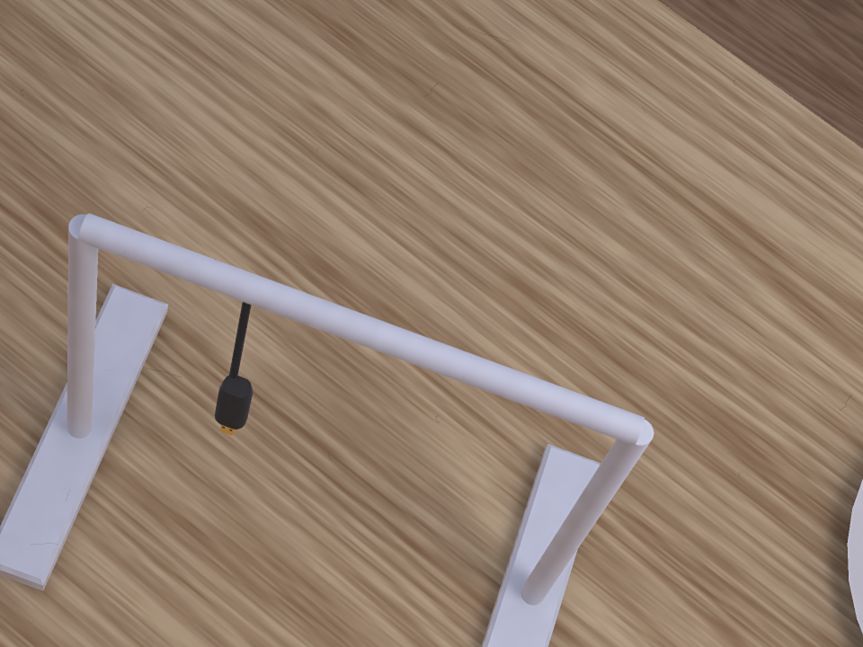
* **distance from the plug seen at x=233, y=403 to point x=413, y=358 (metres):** 0.111
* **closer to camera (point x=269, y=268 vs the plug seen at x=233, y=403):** plug seen at x=233, y=403
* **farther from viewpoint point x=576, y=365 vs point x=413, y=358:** point x=576, y=365
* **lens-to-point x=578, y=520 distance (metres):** 0.853
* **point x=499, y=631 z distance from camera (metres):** 0.942
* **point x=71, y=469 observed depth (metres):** 0.942
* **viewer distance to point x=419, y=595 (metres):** 0.956
